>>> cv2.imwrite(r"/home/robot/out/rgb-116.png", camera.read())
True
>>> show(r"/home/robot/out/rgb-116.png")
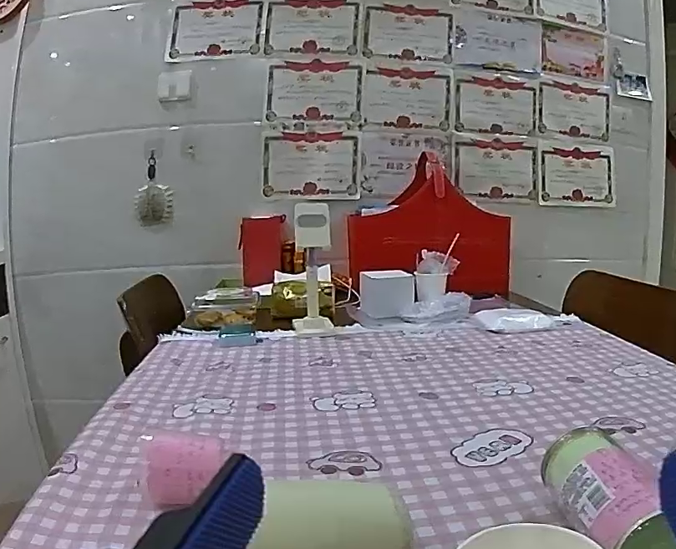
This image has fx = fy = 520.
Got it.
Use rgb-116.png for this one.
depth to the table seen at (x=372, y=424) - 54 cm
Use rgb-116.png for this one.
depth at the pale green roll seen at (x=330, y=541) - 26 cm
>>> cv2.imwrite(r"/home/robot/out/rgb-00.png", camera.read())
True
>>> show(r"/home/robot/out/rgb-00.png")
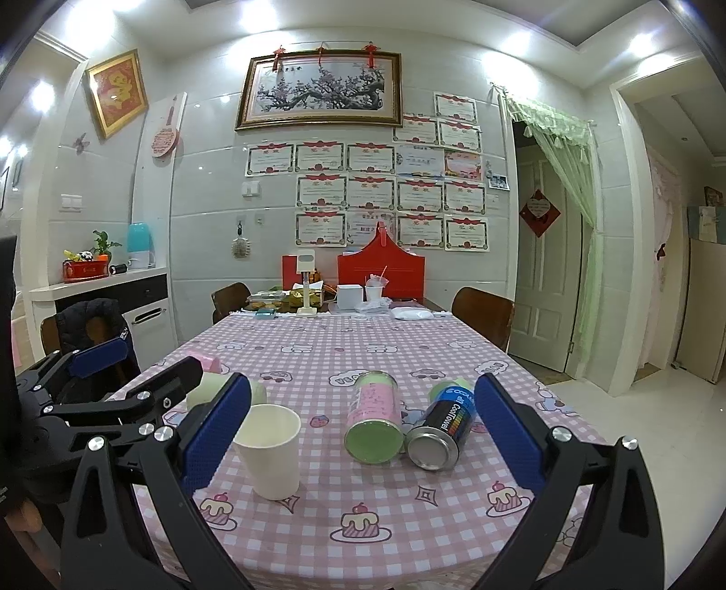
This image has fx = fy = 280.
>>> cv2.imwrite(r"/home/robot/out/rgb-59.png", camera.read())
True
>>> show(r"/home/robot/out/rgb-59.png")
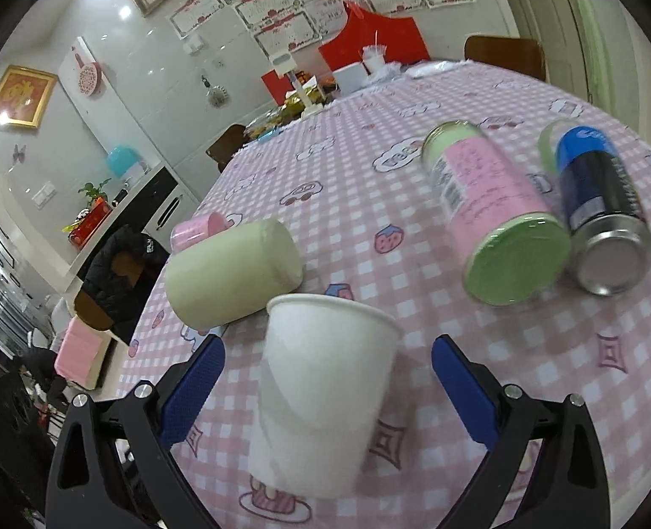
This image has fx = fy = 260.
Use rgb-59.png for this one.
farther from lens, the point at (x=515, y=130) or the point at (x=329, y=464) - the point at (x=515, y=130)
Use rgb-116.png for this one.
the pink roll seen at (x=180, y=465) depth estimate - 37 cm
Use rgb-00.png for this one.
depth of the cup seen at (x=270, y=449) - 20 cm
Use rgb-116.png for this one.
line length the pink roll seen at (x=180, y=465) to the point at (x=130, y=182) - 118 cm
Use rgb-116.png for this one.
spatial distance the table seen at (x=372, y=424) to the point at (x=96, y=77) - 132 cm
